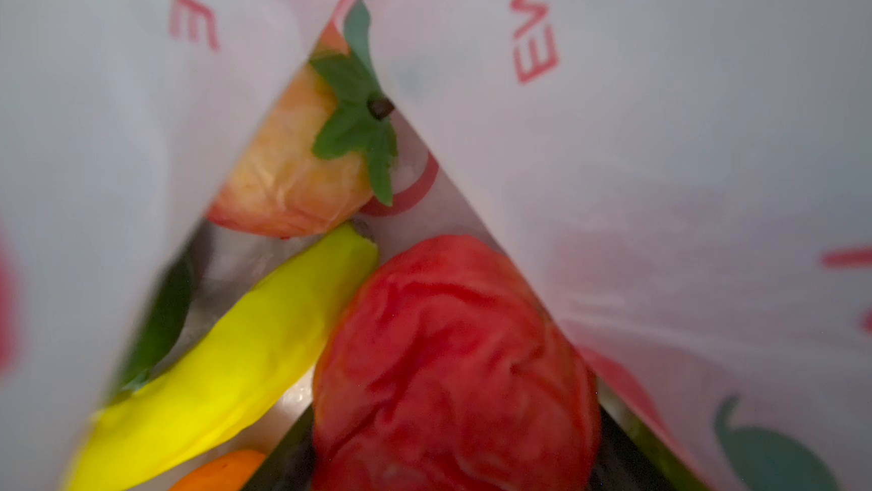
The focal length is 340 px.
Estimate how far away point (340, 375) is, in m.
0.074
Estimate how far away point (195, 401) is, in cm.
9.6
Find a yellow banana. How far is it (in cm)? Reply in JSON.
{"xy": [191, 392], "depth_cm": 9.7}
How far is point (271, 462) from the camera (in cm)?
6.9
